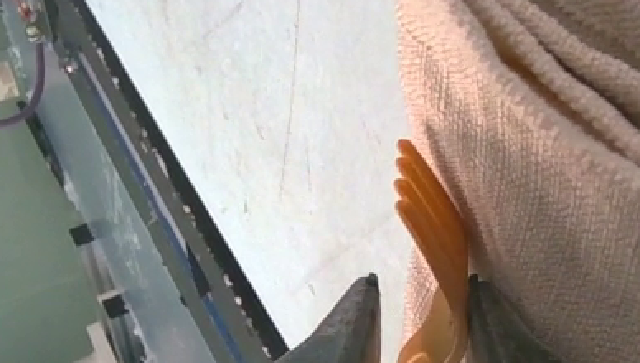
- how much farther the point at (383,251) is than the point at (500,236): 0.099 m
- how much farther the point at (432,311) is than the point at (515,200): 0.037 m
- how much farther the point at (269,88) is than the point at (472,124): 0.146 m
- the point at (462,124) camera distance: 0.104 m
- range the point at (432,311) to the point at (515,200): 0.044 m
